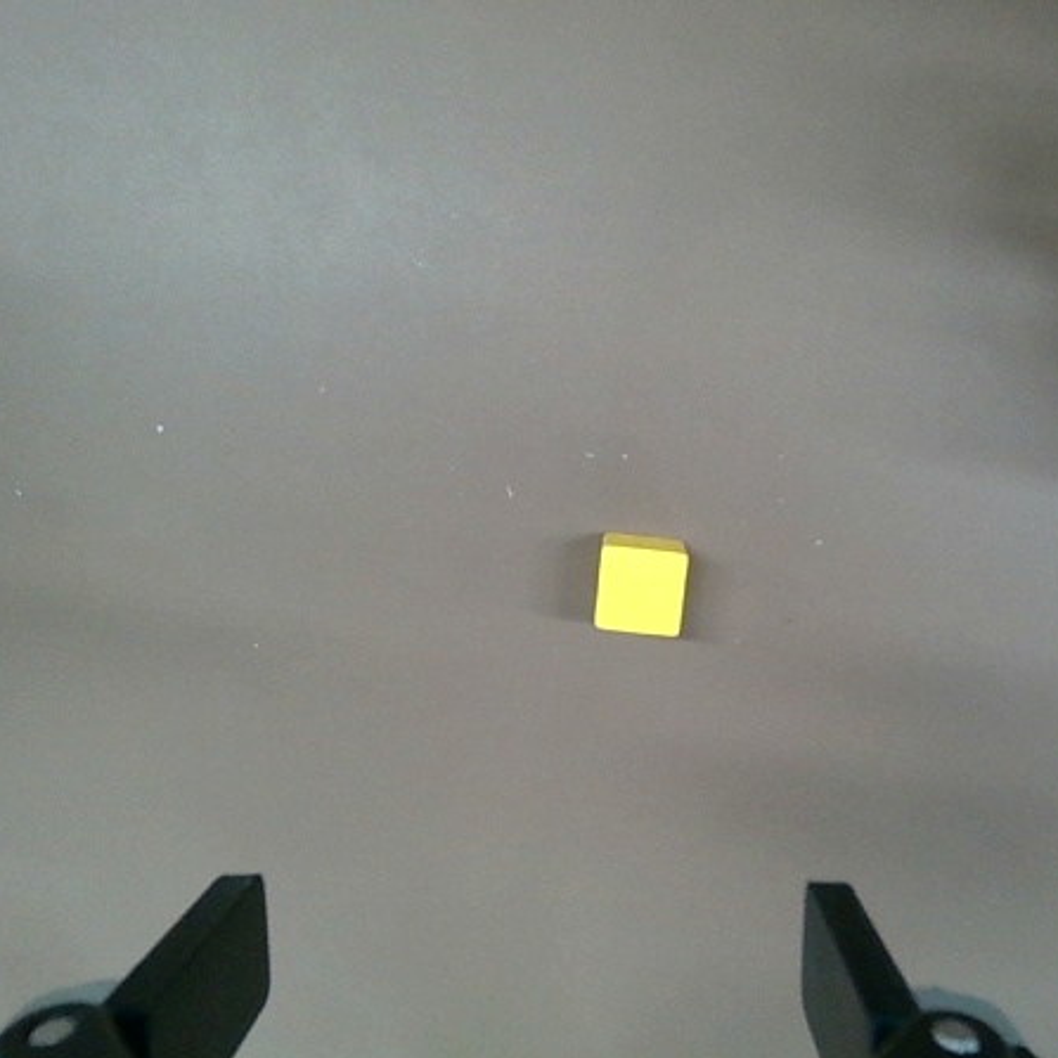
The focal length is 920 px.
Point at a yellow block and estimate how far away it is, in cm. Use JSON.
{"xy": [642, 569], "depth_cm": 52.6}
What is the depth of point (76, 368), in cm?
55.8
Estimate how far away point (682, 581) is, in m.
0.527
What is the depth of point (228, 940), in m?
0.136
